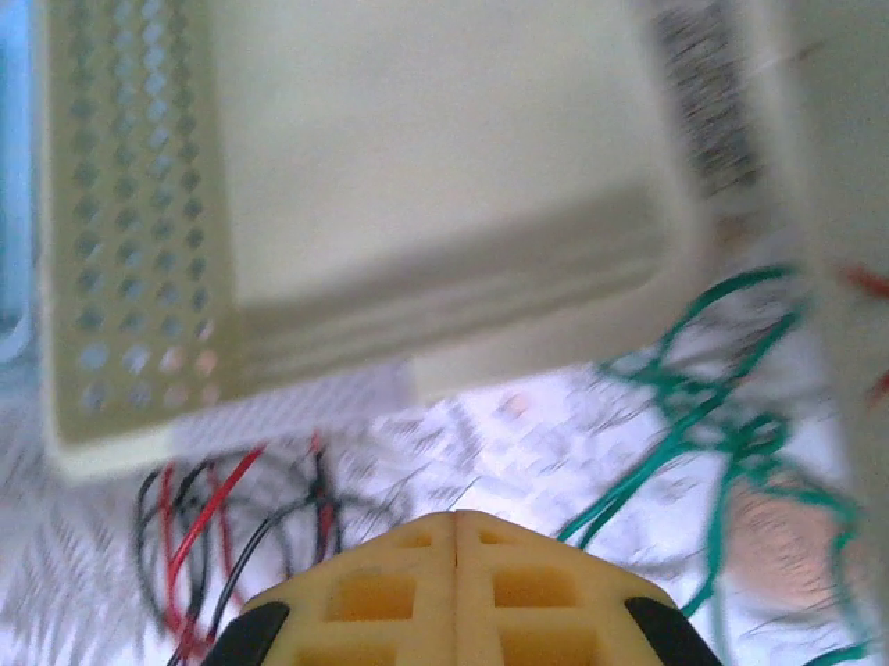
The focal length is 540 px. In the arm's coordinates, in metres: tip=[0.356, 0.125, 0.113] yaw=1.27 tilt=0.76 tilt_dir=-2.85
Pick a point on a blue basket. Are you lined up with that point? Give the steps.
Blue basket: at (17, 232)
Where the gripper would land if lowered straight down: (592, 482)
Offset right in the picture ~ -0.376 m
Offset up in the picture ~ 0.152 m
Picture right, in the arm's axes = (cos(yaw), sin(yaw)) = (cos(1.27), sin(1.27)) = (0.296, 0.955)
Picture up, in the arm's axes = (-sin(yaw), cos(yaw)) = (-0.955, 0.296)
Move = offset right * picture right + offset up * picture up = -0.376 * (0.296, 0.955) + 0.152 * (-0.955, 0.296) = (-0.256, -0.314) m
Goal = tip + move = (0.356, 0.125) + (-0.256, -0.314) = (0.100, -0.189) m
Distance to move = sqrt((-0.256)**2 + (-0.314)**2) = 0.405 m
Lined up (within 0.02 m)? 0.405 >= 0.02, so no
